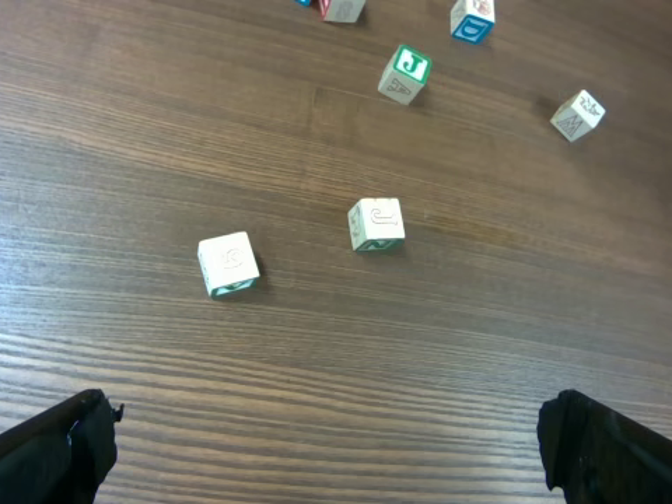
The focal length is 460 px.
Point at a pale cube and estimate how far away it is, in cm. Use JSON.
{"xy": [466, 21], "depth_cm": 41.6}
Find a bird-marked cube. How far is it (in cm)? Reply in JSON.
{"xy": [405, 77], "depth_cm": 36.5}
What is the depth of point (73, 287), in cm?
27.1
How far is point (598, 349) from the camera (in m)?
0.38
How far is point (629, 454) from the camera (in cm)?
7.1
